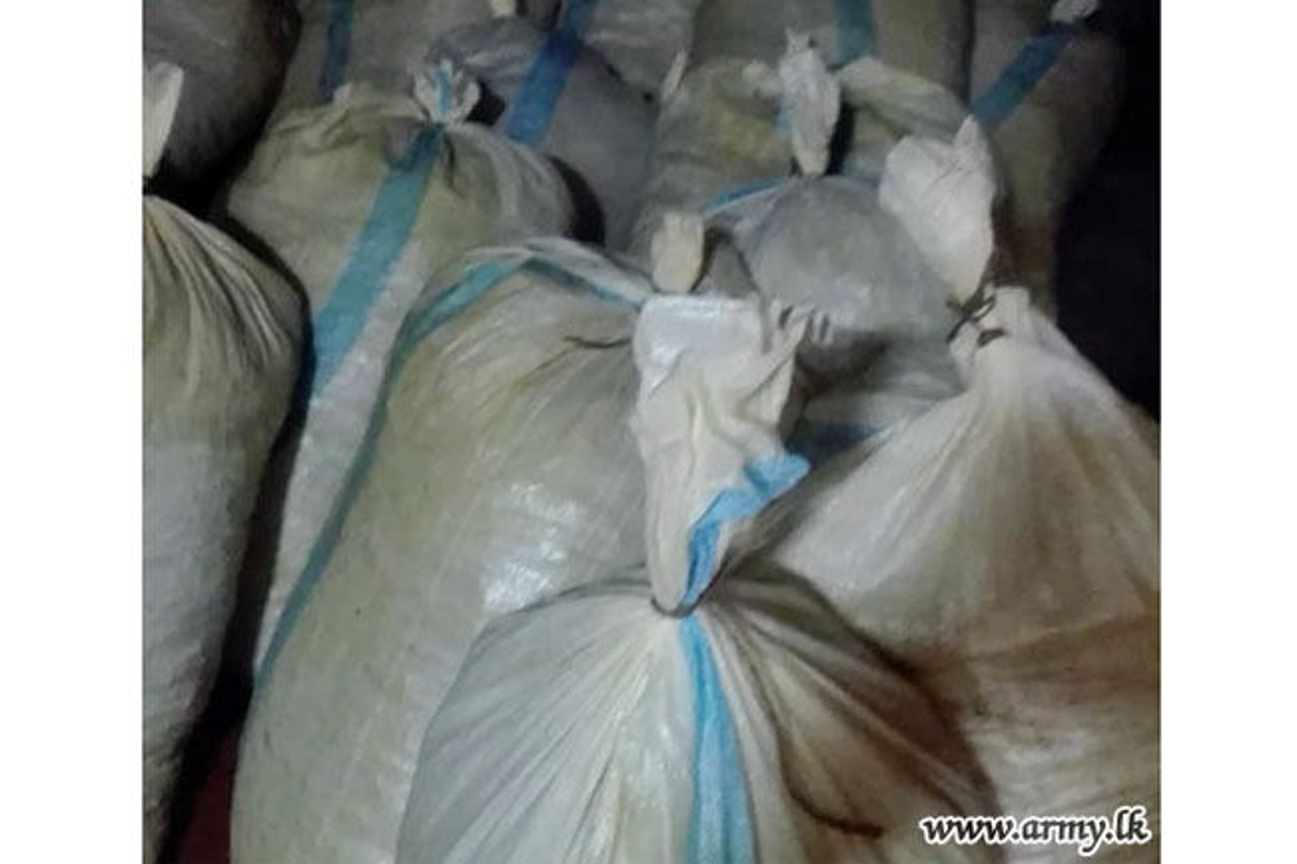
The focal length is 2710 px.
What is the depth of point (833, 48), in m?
2.871
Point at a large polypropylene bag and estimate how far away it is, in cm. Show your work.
Location: (1006, 535)
Endpoints: (916, 140), (1078, 859)
Apparent span = √((1078 - 916)² + (859 - 140)²) = 737 px
Physical span ≈ 70.0 cm
Distance = focal length · physical span / apparent span = 2710 · 70.0 / 737 = 257.4 cm
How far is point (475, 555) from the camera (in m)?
2.663
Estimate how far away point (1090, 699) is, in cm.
256.4
